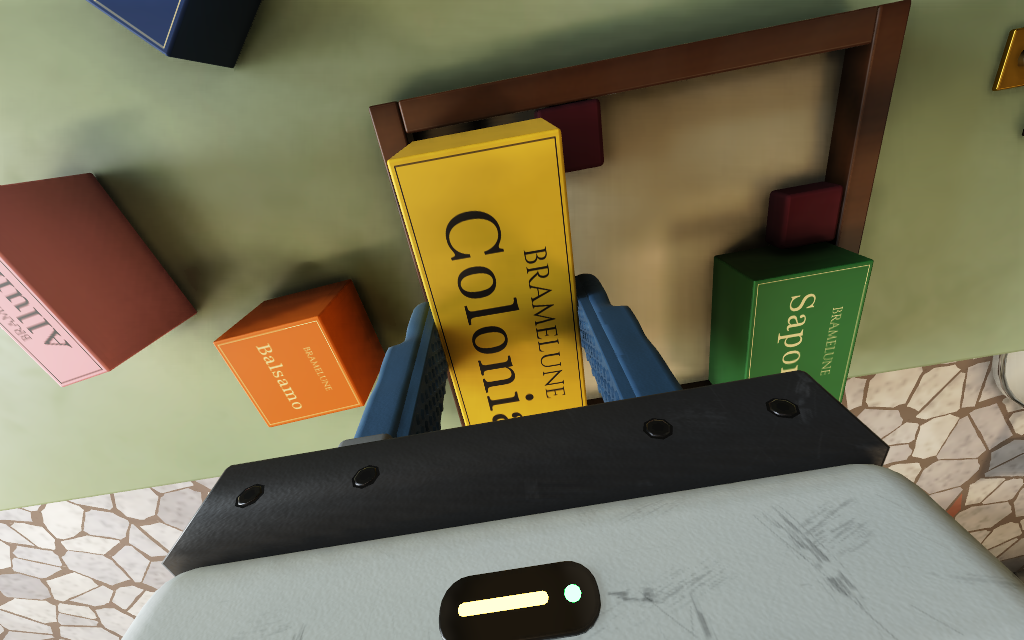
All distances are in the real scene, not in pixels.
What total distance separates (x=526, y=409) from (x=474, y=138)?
0.100 meters

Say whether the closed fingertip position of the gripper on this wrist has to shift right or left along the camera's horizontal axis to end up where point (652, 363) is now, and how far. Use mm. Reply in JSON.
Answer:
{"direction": "right", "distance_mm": 37}

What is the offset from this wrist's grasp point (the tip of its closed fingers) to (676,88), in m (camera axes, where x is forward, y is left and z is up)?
(0.010, -0.071, 0.093)

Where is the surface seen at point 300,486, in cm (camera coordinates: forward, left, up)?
(7.2, 3.7, -2.9)

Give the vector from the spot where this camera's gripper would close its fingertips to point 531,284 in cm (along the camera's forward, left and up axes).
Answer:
(-2.7, -0.8, 0.8)

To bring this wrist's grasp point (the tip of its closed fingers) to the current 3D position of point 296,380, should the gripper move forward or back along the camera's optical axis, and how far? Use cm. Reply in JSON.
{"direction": "forward", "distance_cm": 2.8}

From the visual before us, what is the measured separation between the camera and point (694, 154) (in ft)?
0.608

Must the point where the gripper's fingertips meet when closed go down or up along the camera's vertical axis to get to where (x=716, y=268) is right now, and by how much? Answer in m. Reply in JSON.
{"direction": "up", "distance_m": 0.022}

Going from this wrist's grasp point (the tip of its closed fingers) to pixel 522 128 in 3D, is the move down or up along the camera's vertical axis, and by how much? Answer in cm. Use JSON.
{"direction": "up", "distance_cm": 5.6}

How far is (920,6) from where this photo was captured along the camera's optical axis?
17.6 cm

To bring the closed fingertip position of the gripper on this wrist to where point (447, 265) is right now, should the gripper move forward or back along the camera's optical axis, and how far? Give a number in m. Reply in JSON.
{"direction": "back", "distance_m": 0.032}

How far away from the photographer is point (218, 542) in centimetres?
6.5

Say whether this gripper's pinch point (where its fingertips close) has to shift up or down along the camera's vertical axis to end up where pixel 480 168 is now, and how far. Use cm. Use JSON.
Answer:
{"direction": "up", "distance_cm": 3.9}

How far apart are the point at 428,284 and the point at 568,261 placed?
46 millimetres

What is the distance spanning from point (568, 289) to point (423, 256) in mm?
48

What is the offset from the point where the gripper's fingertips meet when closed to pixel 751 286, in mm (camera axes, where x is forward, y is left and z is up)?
(13, -104, 11)

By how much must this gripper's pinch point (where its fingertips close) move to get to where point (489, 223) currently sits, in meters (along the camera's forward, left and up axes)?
(-0.038, 0.005, 0.026)

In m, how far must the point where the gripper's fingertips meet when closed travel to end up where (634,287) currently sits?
0.082

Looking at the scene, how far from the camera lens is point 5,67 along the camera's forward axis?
0.172 meters

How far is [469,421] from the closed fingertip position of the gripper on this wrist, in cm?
4.7
